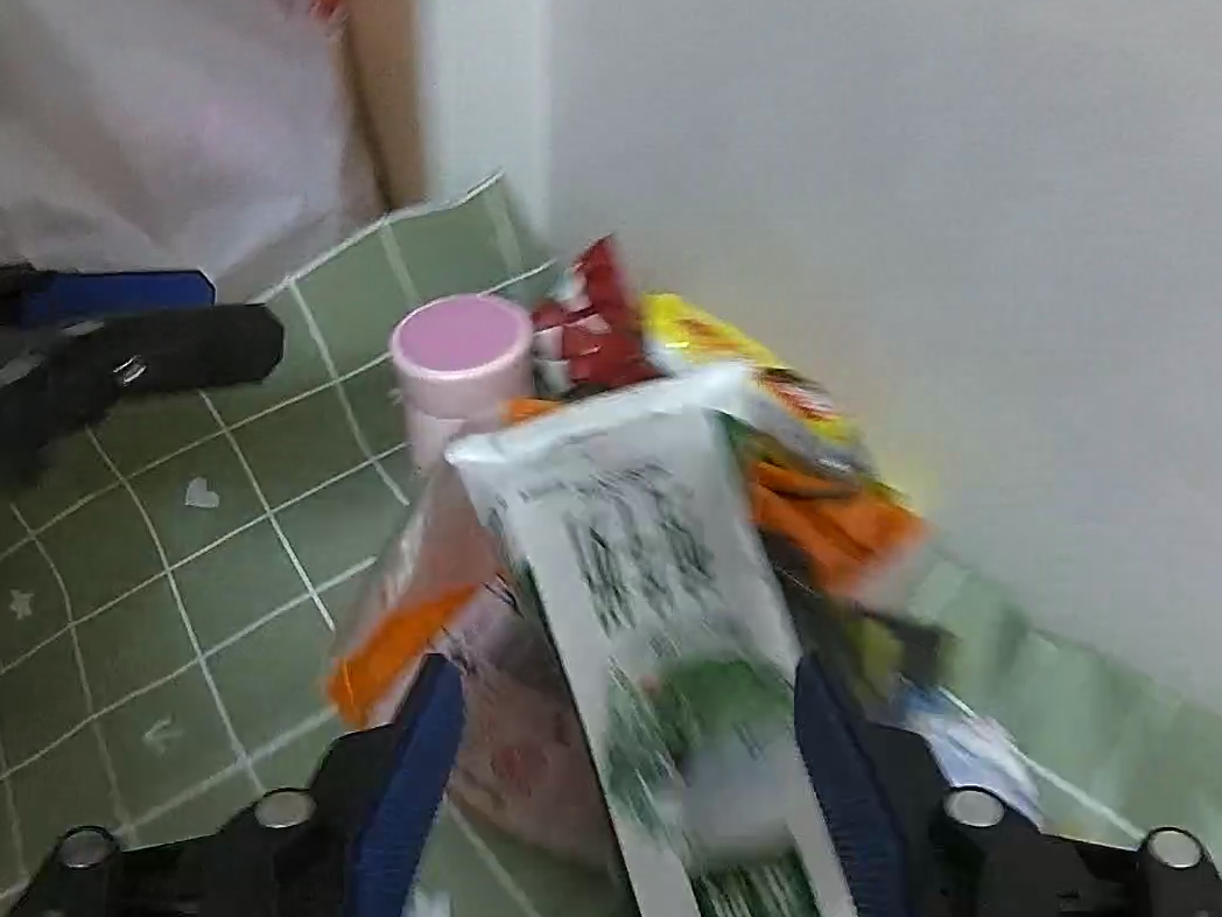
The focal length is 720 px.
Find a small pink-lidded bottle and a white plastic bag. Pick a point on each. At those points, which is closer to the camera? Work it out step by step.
Small pink-lidded bottle: pixel (458, 365), depth ~ 22.9 cm
White plastic bag: pixel (79, 56), depth ~ 15.2 cm
Comparison: 15.2 < 22.9
Answer: white plastic bag
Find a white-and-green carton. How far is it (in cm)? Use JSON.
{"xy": [686, 674], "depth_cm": 15.2}
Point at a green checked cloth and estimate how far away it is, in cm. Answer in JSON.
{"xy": [161, 593], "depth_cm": 23.2}
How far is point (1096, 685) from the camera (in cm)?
19.0
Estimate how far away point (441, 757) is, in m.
0.10
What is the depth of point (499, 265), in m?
0.29
